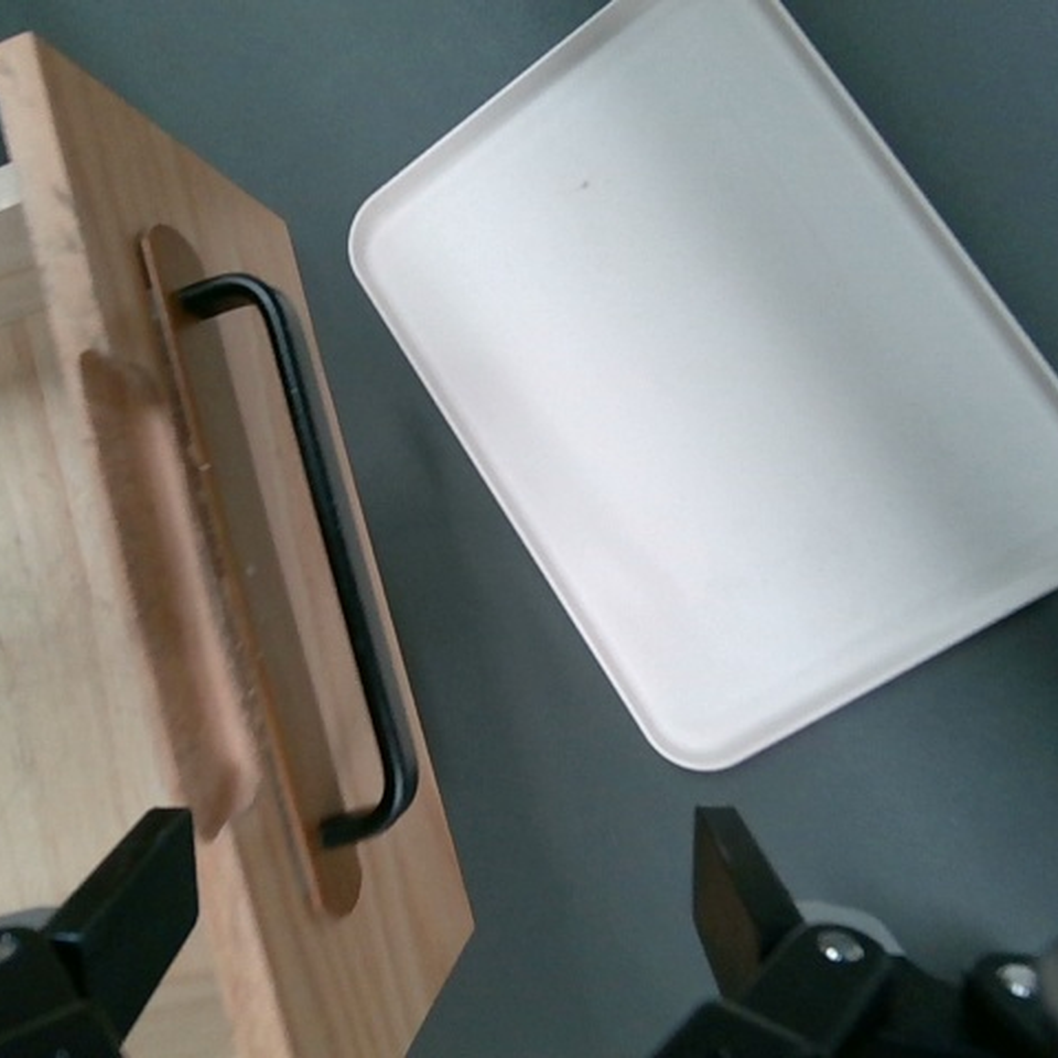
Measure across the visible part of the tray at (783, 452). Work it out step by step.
True span ≈ 39.4 cm
Opposite edges: (542, 58), (921, 660)
Span in pixels = √((921 − 542)² + (660 − 58)²) = 711 px
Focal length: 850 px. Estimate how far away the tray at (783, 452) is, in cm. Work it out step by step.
Depth = focal length × true span ÷ span in pixels = 850 × 39.4 ÷ 711 = 47.1 cm
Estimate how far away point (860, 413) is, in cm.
44.7
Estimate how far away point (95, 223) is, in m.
0.22
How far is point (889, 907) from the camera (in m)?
0.45
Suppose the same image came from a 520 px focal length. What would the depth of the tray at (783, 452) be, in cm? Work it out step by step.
Depth = focal length × true span ÷ span in pixels = 520 × 39.4 ÷ 711 = 28.8 cm
